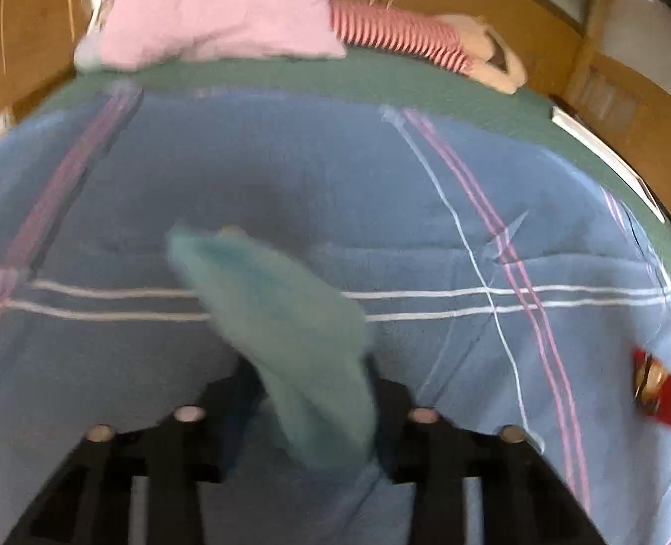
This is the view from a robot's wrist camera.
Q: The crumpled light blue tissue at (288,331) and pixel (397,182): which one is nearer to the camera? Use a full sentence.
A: In the depth comparison of the crumpled light blue tissue at (288,331) and pixel (397,182), the closer one is the crumpled light blue tissue at (288,331).
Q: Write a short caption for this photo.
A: A black gripper holds a soft piece of material above a bed with a striped cover.
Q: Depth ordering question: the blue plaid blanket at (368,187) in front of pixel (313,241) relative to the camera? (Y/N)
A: N.
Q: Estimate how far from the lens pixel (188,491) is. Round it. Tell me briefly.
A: The camera is separated from pixel (188,491) by 0.05 metres.
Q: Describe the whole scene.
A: A two-jawed black gripper holds a thin, blurry piece of soft material over a blue cover with white and pink stripes. Behind the cover are a green surface, a pink pillow-like item and something with red stripes, with wooden panels around the edges. A small red and gold item lies at the right.
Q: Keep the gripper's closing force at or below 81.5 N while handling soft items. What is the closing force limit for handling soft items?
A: 81.5 N
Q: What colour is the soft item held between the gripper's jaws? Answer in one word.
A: Teal
